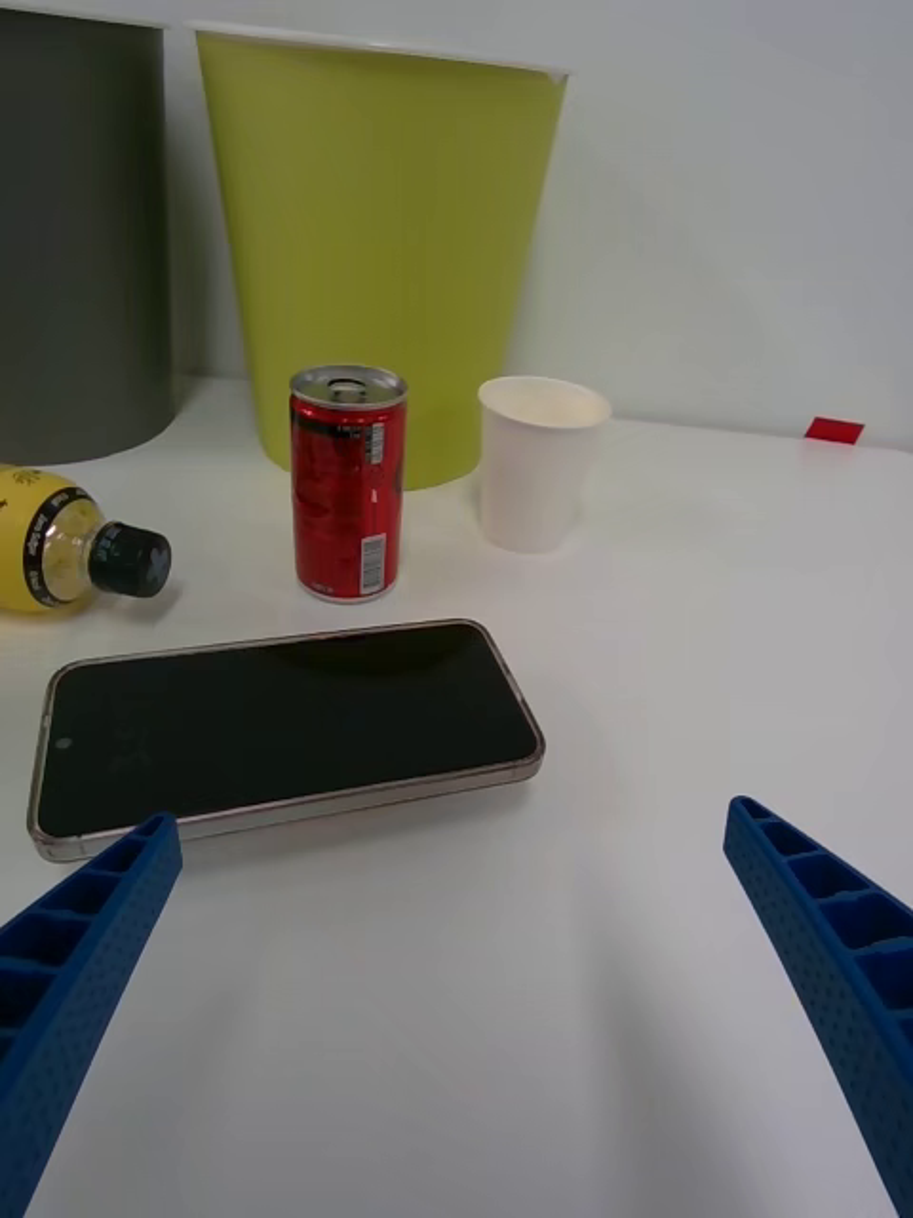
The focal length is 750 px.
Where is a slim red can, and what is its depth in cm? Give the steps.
Location: (349, 486)
Edges: (348, 366), (348, 600)
Size in pixels = 600 - 366 = 234 px
Real size ≈ 11.1 cm
Depth = focal length * real size / size in pixels = 750 * 11.1 / 234 = 35.6 cm
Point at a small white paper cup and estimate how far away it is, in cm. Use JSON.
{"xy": [537, 459], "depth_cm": 38.6}
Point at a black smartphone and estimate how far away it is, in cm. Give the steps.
Location: (282, 724)
Edges: (34, 770), (515, 683)
Size in pixels = sqrt((515 - 34)^2 + (770 - 683)^2) = 489 px
Real size ≈ 16.3 cm
Depth = focal length * real size / size in pixels = 750 * 16.3 / 489 = 25.0 cm
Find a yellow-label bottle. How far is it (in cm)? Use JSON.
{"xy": [67, 545], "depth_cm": 31.8}
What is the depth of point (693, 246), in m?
0.541
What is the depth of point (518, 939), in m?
0.240
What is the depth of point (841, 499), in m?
0.533
